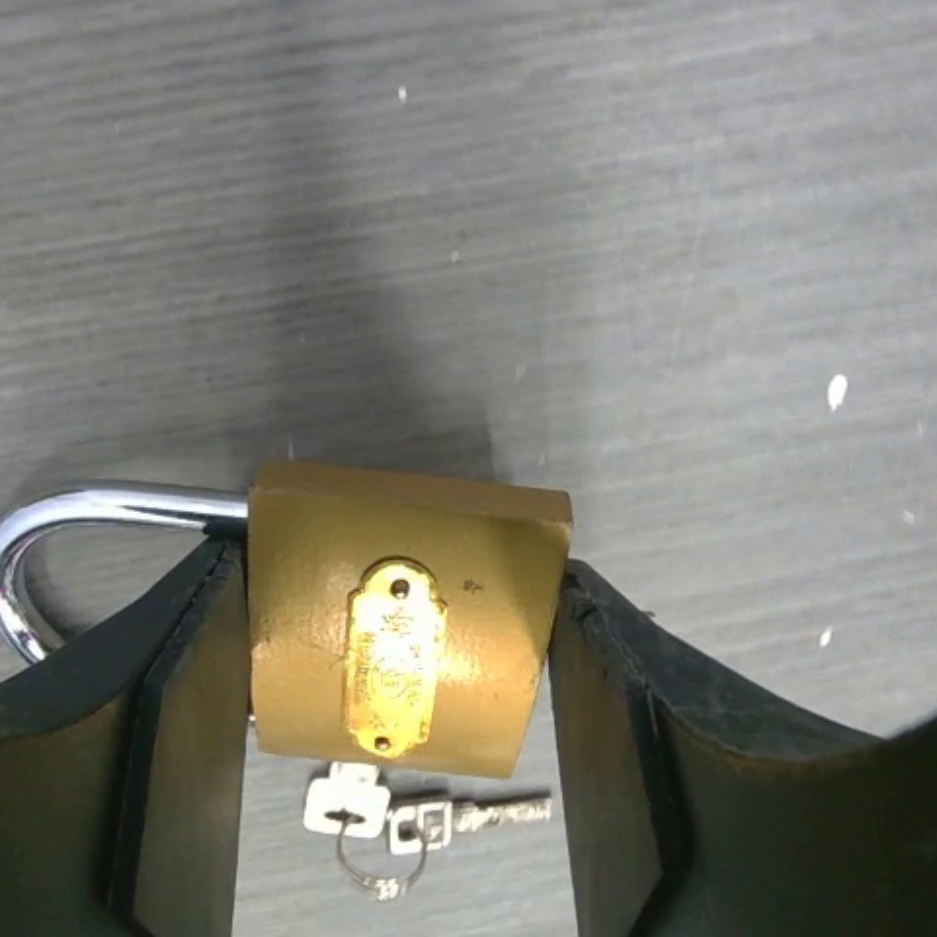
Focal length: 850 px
Prompt: If the picture loses rows of pixels from its bottom, does the key near (348, 791) outlast the brass padlock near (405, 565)?
Response: no

Prompt: Treating the image as a 2D array with row 0 at the bottom, is the key near (348, 791) in a higher-numbered row than the brass padlock?
Response: no

Prompt: To focus on the brass padlock instead of the key near (348, 791), should a photographer set the lens nearer or farther?
Response: nearer

